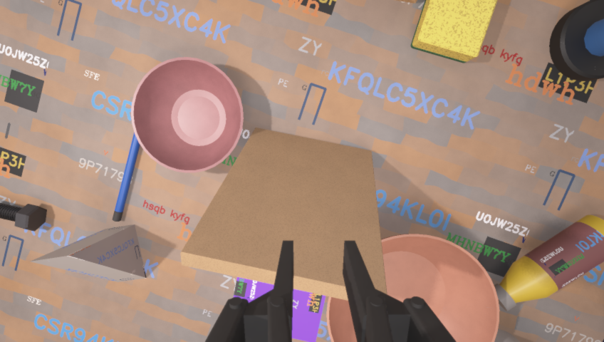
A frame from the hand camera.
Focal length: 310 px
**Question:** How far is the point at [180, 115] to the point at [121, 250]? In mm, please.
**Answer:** 186 mm

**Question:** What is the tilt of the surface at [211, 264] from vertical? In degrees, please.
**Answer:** 63 deg

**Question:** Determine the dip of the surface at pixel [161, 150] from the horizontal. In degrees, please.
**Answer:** 59 deg

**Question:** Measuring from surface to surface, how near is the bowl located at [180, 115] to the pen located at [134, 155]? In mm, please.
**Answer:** 24 mm

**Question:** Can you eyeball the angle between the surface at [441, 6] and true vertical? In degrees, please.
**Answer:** 90 deg

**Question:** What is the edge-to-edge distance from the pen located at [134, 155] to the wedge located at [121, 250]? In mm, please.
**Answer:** 8 mm

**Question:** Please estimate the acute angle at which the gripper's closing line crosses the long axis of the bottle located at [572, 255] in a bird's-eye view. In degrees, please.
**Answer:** 37 deg

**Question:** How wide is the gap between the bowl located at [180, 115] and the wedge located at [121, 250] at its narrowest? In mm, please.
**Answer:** 106 mm

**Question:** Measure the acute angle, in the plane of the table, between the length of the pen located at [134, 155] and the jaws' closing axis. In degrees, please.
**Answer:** 72 deg

